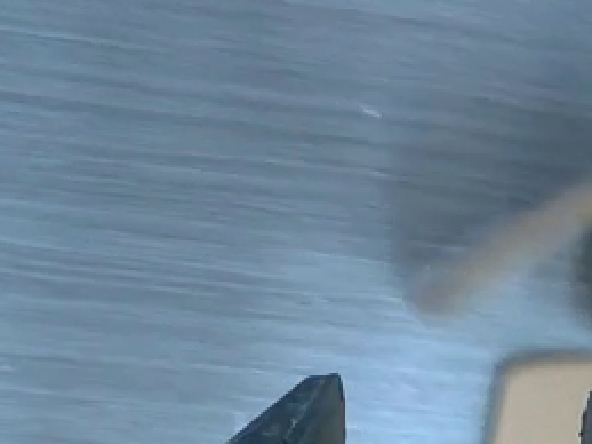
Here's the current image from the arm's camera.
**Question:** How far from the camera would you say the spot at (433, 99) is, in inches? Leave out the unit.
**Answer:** 15.3

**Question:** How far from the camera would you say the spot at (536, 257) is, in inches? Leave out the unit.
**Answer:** 15.2

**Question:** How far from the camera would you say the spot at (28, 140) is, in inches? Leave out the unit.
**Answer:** 15.6

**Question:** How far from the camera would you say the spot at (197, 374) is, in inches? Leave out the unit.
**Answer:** 15.4

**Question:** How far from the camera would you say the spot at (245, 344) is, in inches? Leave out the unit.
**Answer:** 15.4

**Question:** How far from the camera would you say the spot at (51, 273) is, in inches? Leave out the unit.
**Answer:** 15.6

